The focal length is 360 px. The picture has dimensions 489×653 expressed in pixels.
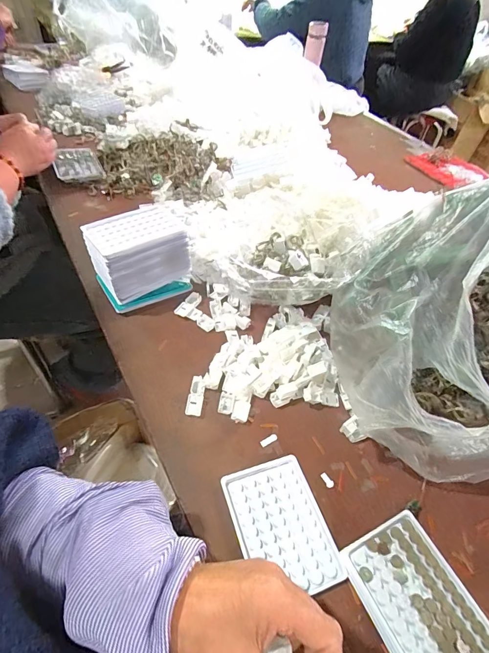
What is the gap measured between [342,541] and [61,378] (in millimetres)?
987

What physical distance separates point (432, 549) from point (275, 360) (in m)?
0.275

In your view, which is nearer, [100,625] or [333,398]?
[100,625]

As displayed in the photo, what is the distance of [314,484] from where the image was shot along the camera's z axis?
42.2 cm

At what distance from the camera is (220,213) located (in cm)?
75.0

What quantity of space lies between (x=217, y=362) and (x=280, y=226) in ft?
1.111

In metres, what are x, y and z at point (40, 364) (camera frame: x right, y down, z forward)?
(-0.636, 0.118, 1.118)

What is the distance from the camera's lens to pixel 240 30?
82.42 inches

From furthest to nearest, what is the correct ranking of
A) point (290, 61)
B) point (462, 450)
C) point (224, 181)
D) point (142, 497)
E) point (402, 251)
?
point (290, 61), point (224, 181), point (402, 251), point (462, 450), point (142, 497)

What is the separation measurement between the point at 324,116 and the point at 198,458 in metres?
1.298

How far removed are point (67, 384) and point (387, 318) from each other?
998mm

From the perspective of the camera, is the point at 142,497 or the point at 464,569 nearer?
the point at 142,497

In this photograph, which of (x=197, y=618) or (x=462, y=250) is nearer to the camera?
(x=197, y=618)

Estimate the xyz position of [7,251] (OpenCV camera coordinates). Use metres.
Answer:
(-0.484, -0.153, 0.730)

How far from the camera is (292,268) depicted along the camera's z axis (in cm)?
58.2

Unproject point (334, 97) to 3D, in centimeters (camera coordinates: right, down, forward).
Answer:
(35.3, -89.6, 139.9)

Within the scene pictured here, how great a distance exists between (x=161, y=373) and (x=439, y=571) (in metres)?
0.384

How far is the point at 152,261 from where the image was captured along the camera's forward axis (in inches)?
20.92

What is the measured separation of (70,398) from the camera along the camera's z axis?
1.123 metres

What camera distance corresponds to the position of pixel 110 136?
2.941 feet

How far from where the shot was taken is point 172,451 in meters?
0.425

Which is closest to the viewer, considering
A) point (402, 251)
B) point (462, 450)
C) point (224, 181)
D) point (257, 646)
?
point (257, 646)

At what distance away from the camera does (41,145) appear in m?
0.712
